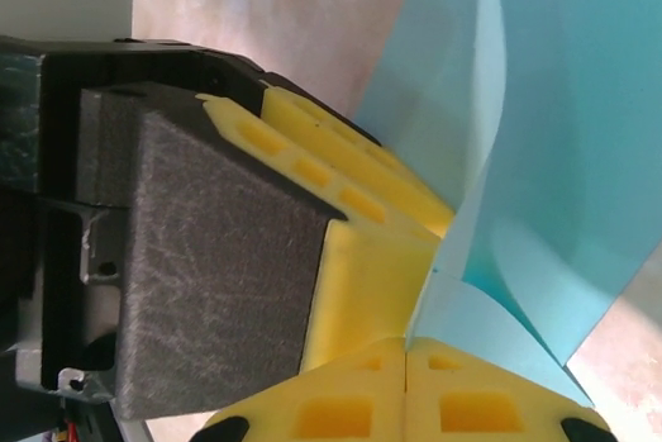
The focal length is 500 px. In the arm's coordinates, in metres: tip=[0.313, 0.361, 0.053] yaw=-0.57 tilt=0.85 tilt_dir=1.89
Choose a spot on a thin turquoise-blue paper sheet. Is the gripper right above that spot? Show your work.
Thin turquoise-blue paper sheet: at (598, 27)
Going straight down, the gripper lands at: (506, 325)
Error right in the picture ≈ 0.024 m
Error up in the picture ≈ 0.069 m
Picture right, in the arm's axes = (cos(yaw), sin(yaw)) = (cos(-0.57), sin(-0.57)) = (0.842, -0.540)
Picture up, in the arm's axes = (-sin(yaw), cos(yaw)) = (0.540, 0.842)
Move = error right × picture right + error up × picture up = 0.024 × (0.842, -0.540) + 0.069 × (0.540, 0.842) = (0.057, 0.045) m
Target = tip + move = (0.313, 0.361) + (0.057, 0.045) = (0.370, 0.406) m
Length of the move = √(0.057² + 0.045²) = 0.073 m
Lined up (within 0.02 m)? 0.073 ≥ 0.02, so no
